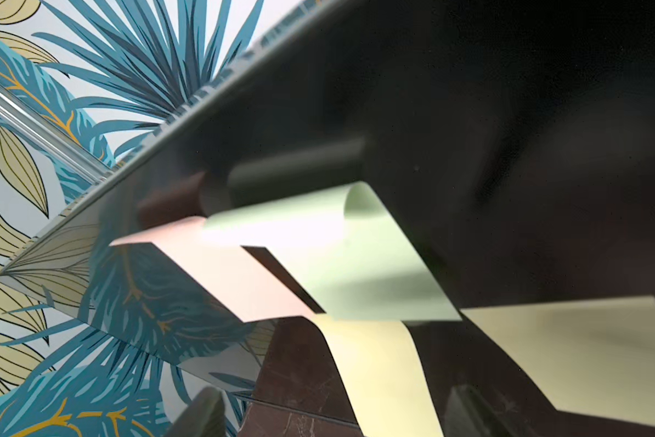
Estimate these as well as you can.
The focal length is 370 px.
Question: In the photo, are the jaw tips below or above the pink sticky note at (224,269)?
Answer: below

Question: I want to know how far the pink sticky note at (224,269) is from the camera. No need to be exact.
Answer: 0.15 metres

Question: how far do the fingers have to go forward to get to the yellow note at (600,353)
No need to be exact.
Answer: 0.02 metres

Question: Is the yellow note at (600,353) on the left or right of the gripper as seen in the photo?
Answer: right

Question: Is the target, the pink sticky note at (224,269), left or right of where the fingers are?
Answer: left

